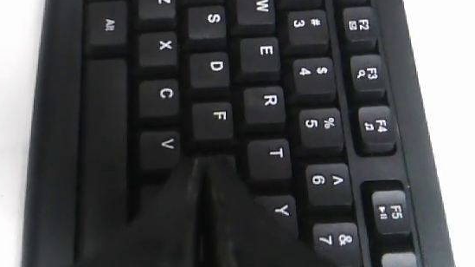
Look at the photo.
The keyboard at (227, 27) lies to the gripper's right.
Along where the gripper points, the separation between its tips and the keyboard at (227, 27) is 6 centimeters.
